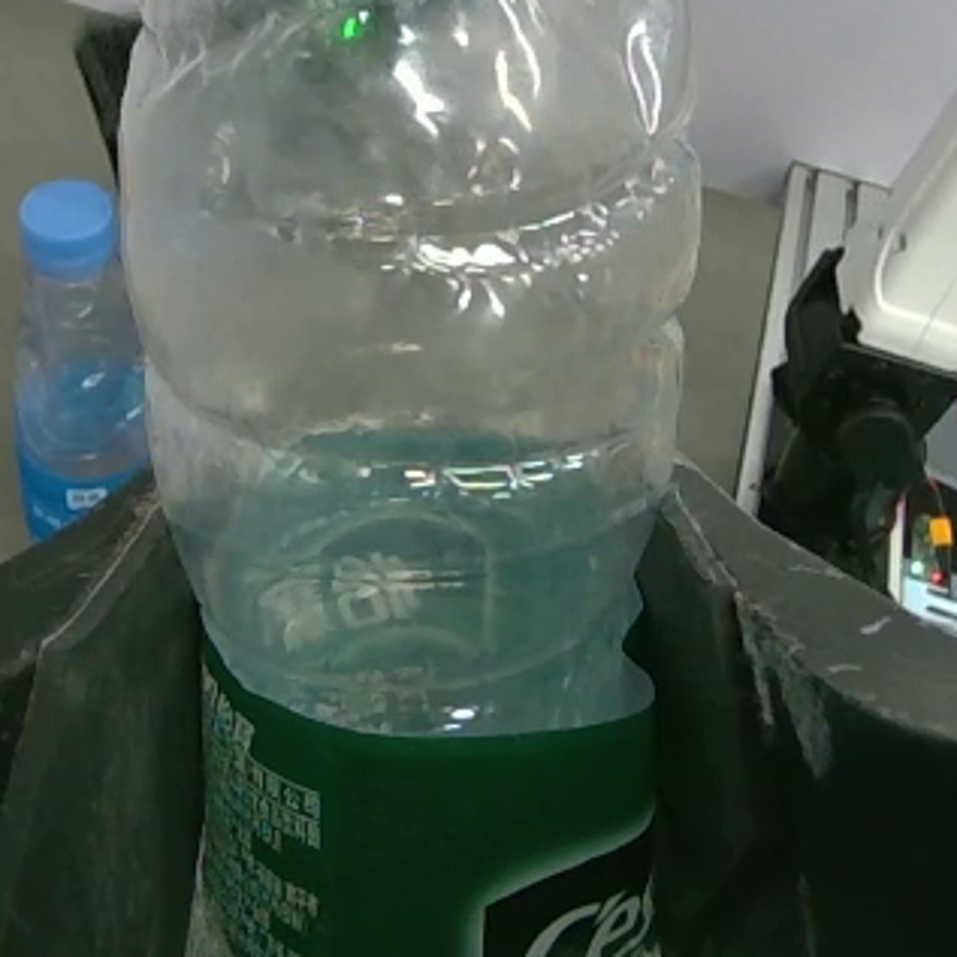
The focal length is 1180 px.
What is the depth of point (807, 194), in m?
0.838
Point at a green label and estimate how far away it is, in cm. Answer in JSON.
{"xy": [393, 883], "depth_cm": 9.9}
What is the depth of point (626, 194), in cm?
10.0
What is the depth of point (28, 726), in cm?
7.4
